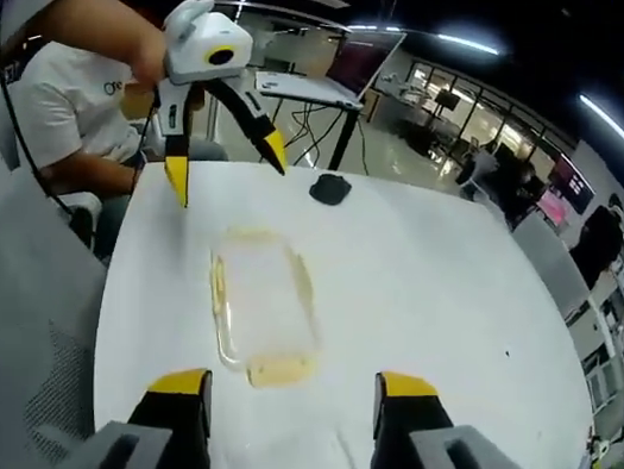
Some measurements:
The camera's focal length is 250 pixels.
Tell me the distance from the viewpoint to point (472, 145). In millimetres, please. 4033 mm
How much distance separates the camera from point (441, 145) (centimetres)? 440.9 cm
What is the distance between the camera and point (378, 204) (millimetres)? 517 mm
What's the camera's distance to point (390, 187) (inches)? 23.9 in
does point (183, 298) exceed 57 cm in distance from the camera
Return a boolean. false
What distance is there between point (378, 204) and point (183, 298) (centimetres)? 41.7 cm
